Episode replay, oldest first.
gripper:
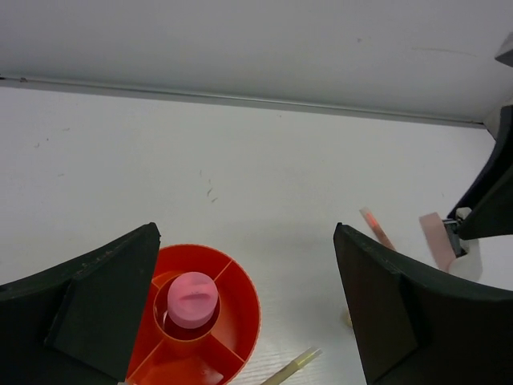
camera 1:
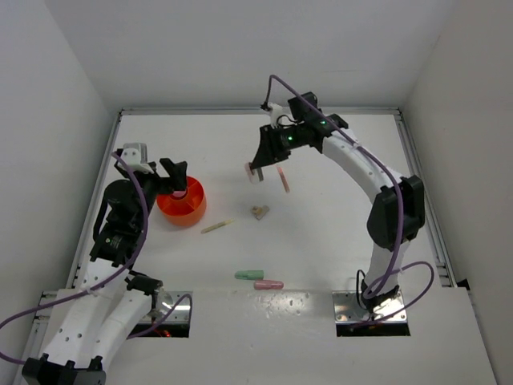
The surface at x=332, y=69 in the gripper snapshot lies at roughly 0.713m from the camera.
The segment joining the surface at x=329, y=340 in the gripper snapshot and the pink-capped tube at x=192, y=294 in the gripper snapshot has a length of 0.241m.
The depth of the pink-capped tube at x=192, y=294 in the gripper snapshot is 0.258m.
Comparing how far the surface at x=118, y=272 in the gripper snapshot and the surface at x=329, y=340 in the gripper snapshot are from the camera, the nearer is the surface at x=118, y=272 in the gripper snapshot.
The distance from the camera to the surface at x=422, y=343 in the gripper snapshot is 0.071m.
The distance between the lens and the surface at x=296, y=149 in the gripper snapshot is 0.616m.
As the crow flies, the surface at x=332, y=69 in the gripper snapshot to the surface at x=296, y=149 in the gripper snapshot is 0.238m.
